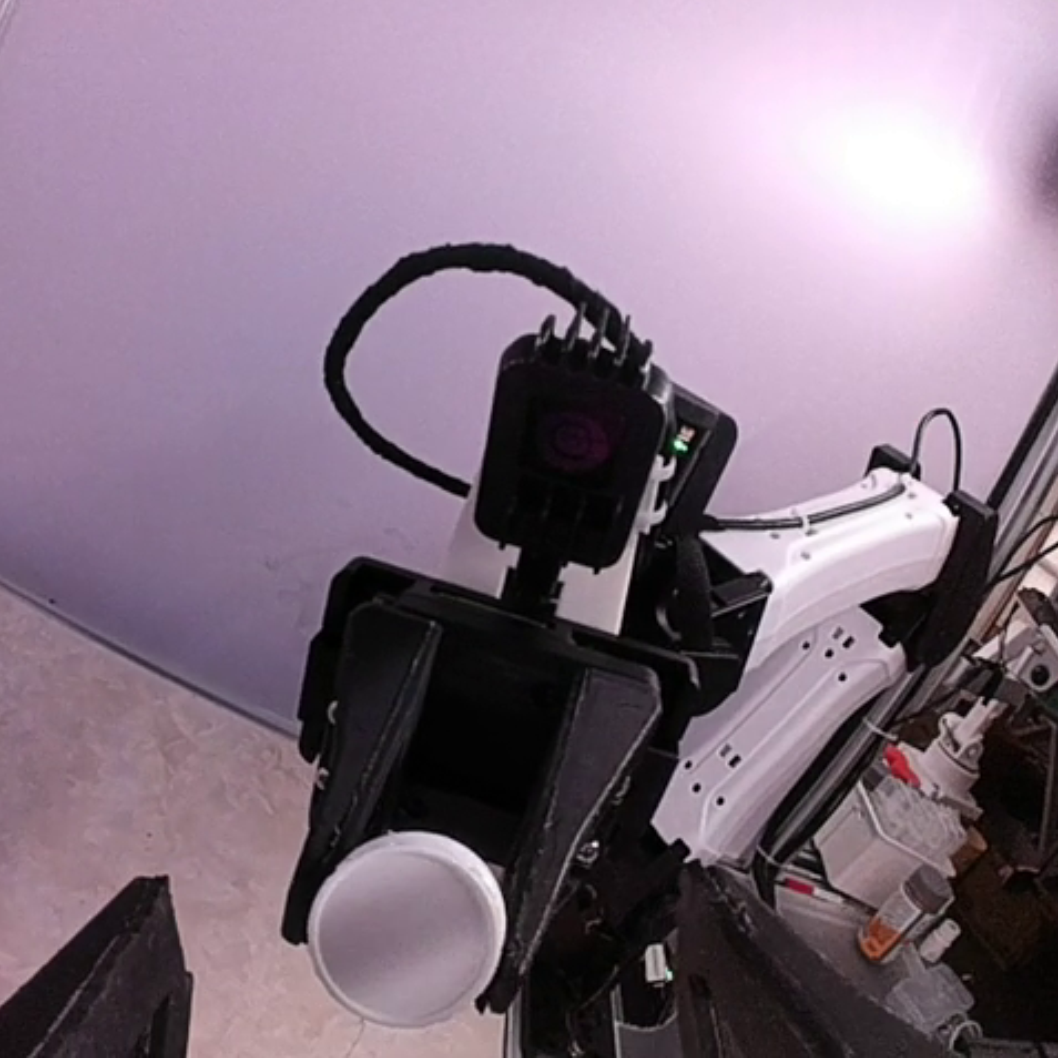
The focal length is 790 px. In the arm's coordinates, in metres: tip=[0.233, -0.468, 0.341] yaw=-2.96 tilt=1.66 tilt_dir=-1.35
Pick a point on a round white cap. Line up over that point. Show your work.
Round white cap: pixel (409, 912)
Going straight down, the gripper lands at: (378, 985)
Error right in the picture ~ 0.001 m
Error up in the picture ~ 0.008 m
Picture right, in the arm's axes = (cos(yaw), sin(yaw)) = (cos(-2.96), sin(-2.96)) = (-0.984, -0.181)
Picture up, in the arm's axes = (-sin(yaw), cos(yaw)) = (0.181, -0.984)
Move = error right * picture right + error up * picture up = 0.001 * (-0.984, -0.181) + 0.008 * (0.181, -0.984) = (0.000, -0.008) m
Goal = tip + move = (0.233, -0.468) + (0.000, -0.008) = (0.233, -0.476) m
Length of the move = sqrt(0.000**2 + (-0.008)**2) = 0.008 m
Lined up already (within 0.02 m)? 0.008 < 0.02, so yes
